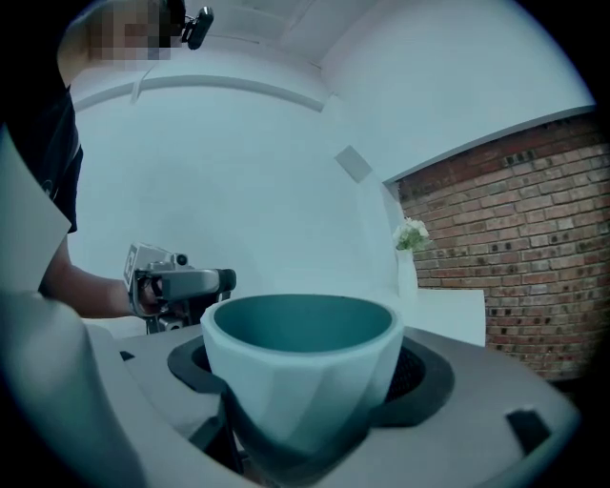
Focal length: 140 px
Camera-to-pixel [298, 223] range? ~65.0 cm.
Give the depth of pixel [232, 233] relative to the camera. ~51.2 cm.
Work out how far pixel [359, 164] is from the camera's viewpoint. ~75.3 cm.
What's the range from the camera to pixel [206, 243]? ~46.4 cm.
